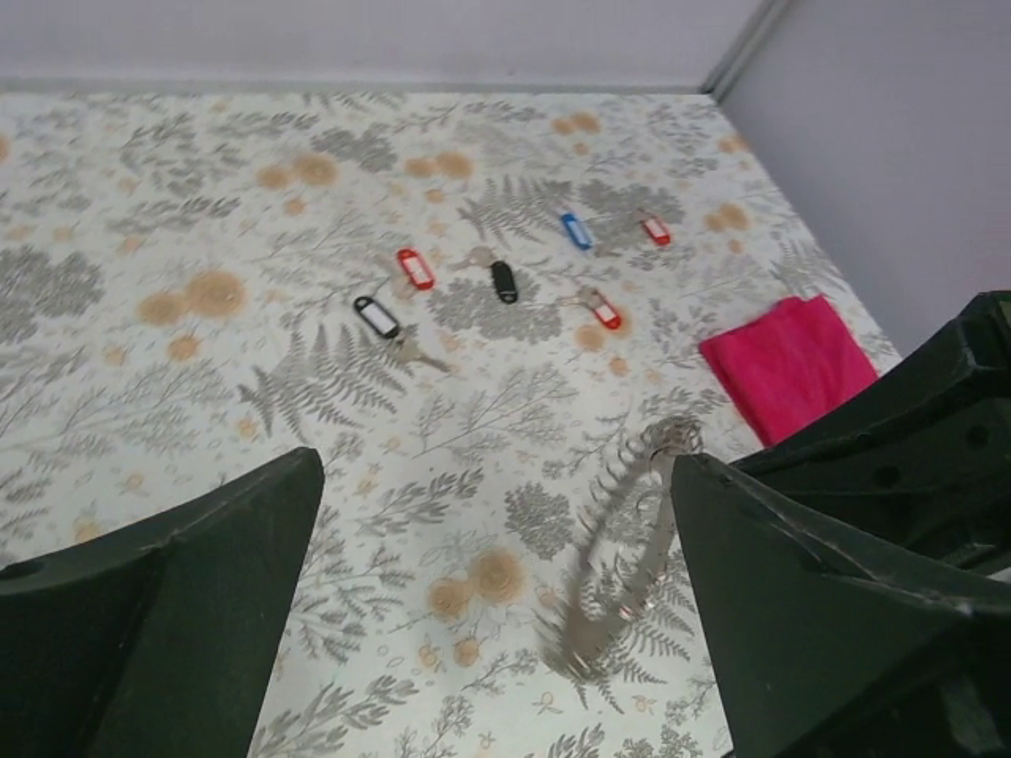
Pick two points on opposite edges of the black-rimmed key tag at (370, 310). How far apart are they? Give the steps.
Actual span ≈ 4.8 cm
Endpoints: (357, 297), (395, 335)
Span in the image = √((395 - 357)² + (335 - 297)²) = 54 px
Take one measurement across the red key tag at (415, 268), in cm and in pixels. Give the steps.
Actual span ≈ 4.5 cm
Endpoints: (403, 249), (429, 288)
Span in the image = √((429 - 403)² + (288 - 249)²) = 47 px
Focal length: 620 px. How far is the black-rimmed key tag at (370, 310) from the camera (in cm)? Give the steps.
Distance from the camera = focal length × actual span / span in the image = 620 × 4.8 / 54 = 55.1 cm
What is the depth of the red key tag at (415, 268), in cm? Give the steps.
Distance from the camera = focal length × actual span / span in the image = 620 × 4.5 / 47 = 59.4 cm
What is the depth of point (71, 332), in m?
0.439
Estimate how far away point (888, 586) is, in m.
0.070
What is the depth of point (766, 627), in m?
0.098
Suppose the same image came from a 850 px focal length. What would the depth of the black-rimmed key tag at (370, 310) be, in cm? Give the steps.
Distance from the camera = focal length × actual span / span in the image = 850 × 4.8 / 54 = 75.6 cm
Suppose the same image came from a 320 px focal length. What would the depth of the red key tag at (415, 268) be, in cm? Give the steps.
Distance from the camera = focal length × actual span / span in the image = 320 × 4.5 / 47 = 30.6 cm
